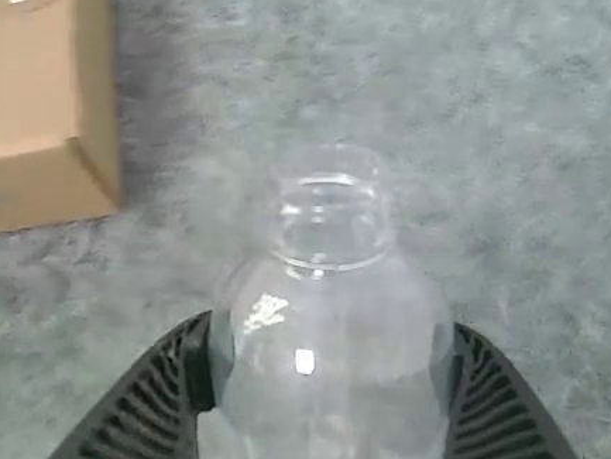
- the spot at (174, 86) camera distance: 25.0 cm
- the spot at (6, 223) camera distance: 21.9 cm
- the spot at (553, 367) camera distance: 20.6 cm
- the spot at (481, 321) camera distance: 21.2 cm
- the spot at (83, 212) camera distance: 22.2 cm
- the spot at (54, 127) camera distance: 24.6 cm
